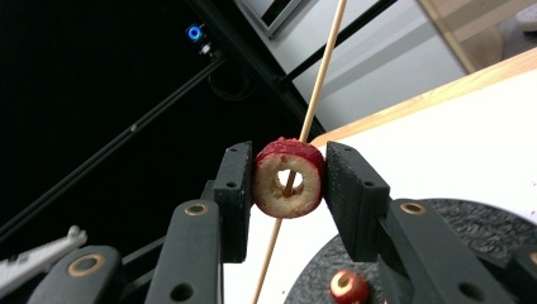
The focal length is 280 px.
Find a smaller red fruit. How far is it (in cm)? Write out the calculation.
Location: (350, 288)
Opposite edges: (329, 286), (367, 286)
Apparent size = 367 − 329 = 38 px
True size ≈ 2.9 cm
Depth = focal length × true size / apparent size = 280 × 2.9 / 38 = 21.4 cm
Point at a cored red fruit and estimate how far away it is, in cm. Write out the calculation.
Location: (288, 155)
Opposite edges: (284, 216), (291, 139)
Apparent size = √((291 − 284)² + (216 − 139)²) = 77 px
True size ≈ 3.1 cm
Depth = focal length × true size / apparent size = 280 × 3.1 / 77 = 11.3 cm
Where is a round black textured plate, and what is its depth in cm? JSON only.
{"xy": [493, 231], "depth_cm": 17.3}
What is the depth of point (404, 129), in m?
0.39
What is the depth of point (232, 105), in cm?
164.4
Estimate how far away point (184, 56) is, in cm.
152.8
